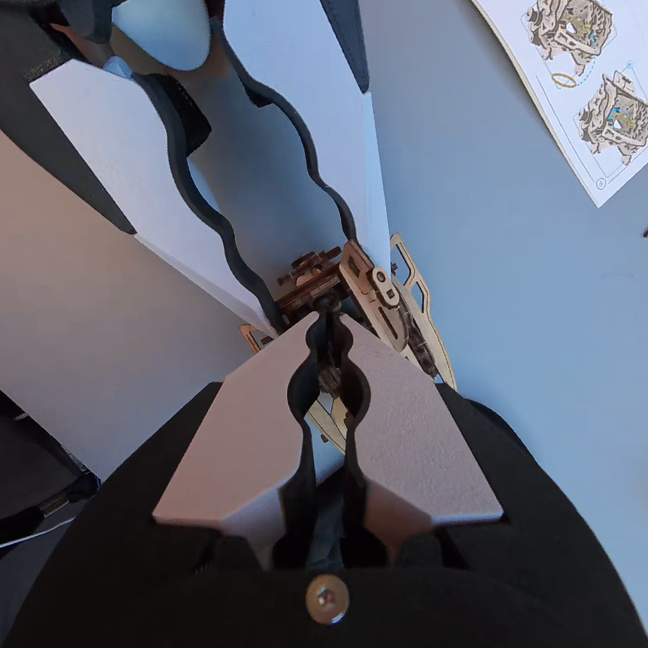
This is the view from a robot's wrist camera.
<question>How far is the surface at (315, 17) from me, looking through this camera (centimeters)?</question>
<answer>In this image, the depth of the surface at (315, 17) is roughly 10 cm.</answer>
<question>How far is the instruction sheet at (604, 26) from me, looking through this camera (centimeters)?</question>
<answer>In this image, the depth of the instruction sheet at (604, 26) is roughly 20 cm.</answer>
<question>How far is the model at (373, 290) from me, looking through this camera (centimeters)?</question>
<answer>In this image, the depth of the model at (373, 290) is roughly 13 cm.</answer>
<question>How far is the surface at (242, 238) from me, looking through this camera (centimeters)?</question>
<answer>In this image, the depth of the surface at (242, 238) is roughly 20 cm.</answer>
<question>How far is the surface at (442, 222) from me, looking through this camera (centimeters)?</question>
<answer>In this image, the depth of the surface at (442, 222) is roughly 21 cm.</answer>
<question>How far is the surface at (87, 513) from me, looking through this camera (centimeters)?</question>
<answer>In this image, the depth of the surface at (87, 513) is roughly 6 cm.</answer>
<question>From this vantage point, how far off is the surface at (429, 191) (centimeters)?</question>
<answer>The surface at (429, 191) is at a depth of 21 cm.</answer>
